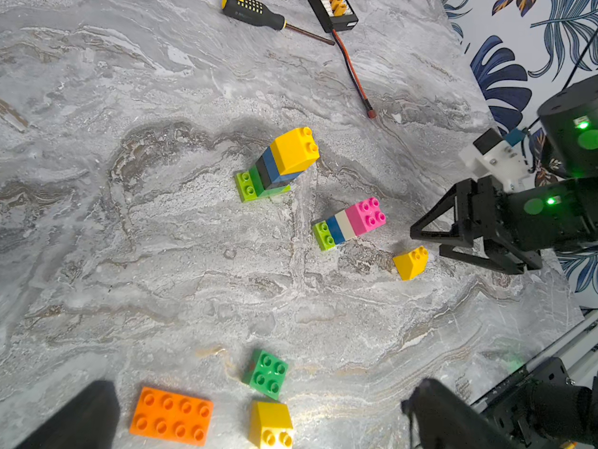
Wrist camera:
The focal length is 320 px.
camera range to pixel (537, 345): 552 millimeters.
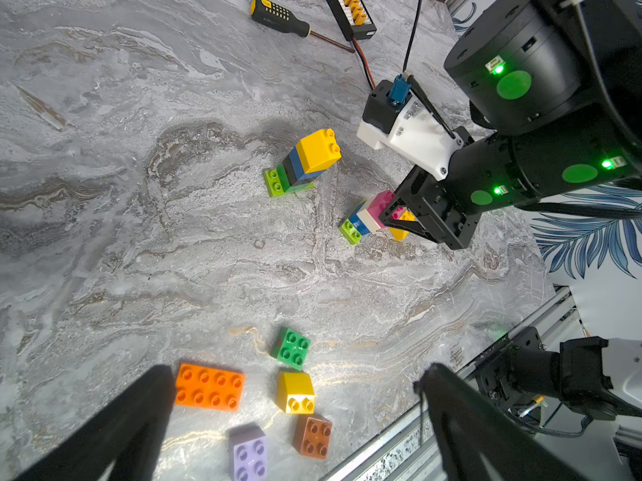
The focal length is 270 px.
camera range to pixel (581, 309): 679 millimeters.
